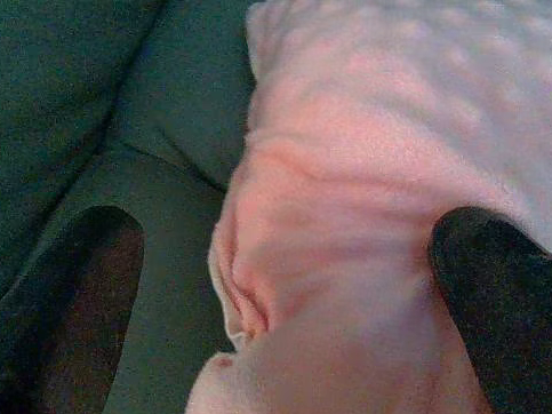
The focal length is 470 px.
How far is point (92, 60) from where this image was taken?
0.734ft

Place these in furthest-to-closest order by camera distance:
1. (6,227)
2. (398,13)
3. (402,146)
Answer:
(6,227), (398,13), (402,146)

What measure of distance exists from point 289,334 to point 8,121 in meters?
0.158

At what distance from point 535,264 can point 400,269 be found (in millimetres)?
33

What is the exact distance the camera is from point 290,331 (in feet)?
0.297

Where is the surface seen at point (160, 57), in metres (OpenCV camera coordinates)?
(-0.064, -0.083, 0.255)

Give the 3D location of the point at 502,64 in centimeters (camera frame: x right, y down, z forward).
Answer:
(6.3, -4.0, 13.1)

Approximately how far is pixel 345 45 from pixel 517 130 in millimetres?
54

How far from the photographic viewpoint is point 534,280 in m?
0.072

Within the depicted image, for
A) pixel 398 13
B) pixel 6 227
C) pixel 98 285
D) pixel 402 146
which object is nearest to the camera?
pixel 98 285

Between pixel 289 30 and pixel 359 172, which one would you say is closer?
pixel 359 172

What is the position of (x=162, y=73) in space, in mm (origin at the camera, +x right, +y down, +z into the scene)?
(-61, -72, 249)

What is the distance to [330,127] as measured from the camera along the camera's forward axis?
12.2cm

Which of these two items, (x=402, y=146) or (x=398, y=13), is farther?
(x=398, y=13)

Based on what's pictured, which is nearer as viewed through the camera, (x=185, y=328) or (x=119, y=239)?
(x=119, y=239)

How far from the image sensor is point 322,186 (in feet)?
0.385

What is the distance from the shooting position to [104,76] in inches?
9.22

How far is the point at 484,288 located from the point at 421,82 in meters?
0.062

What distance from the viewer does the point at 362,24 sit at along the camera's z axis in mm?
144

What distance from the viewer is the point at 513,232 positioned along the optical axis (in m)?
0.085

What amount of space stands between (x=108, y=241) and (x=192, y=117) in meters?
0.158

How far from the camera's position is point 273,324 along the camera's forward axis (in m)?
0.096

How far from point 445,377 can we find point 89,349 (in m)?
0.066
